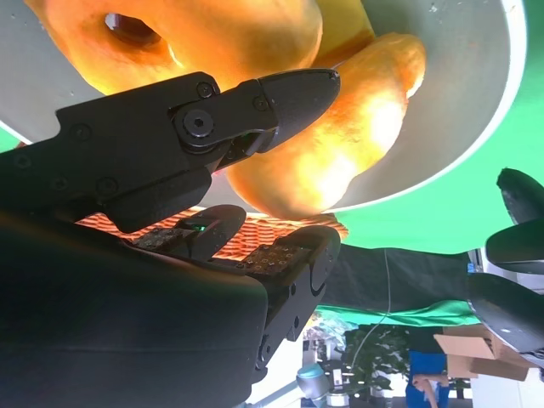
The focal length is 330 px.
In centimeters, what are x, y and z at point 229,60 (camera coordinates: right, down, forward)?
(-1.8, -5.5, 12.7)

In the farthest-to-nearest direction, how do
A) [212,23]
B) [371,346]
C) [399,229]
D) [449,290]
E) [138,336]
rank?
1. [371,346]
2. [449,290]
3. [399,229]
4. [212,23]
5. [138,336]

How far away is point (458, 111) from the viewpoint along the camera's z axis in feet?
0.491

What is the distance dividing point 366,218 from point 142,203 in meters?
0.435

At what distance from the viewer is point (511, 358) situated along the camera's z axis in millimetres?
1871

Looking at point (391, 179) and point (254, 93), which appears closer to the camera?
point (254, 93)

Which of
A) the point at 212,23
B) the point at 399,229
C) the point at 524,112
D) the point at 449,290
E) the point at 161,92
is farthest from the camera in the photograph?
the point at 449,290

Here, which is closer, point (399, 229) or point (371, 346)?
point (399, 229)

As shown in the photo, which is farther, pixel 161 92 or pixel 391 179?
pixel 391 179

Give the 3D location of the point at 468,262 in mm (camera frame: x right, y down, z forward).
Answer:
(656, 202, 1119)

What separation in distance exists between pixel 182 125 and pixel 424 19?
125 millimetres

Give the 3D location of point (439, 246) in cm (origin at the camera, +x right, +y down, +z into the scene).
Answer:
(28.9, 7.6, 58.2)

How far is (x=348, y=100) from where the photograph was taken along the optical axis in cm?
13.5

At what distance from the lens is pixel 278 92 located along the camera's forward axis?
0.091 metres

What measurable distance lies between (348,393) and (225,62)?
1254 millimetres

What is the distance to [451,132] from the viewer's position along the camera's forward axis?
0.160 m

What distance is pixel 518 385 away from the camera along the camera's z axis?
2022 millimetres

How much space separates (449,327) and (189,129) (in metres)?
2.459

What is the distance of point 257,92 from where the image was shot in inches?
3.42

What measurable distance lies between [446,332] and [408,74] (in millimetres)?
2366

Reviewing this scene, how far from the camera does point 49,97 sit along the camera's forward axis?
16.4 centimetres

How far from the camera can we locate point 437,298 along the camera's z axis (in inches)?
40.88

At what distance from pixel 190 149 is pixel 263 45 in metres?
0.066
